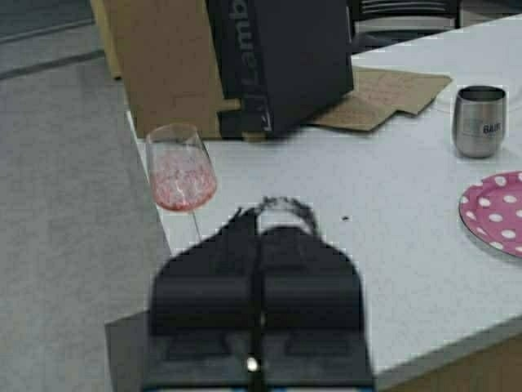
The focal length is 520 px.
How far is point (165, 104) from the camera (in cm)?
101.4
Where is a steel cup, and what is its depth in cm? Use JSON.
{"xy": [480, 122], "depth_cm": 82.4}
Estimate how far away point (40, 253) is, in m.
2.22
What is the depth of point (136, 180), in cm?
264.5
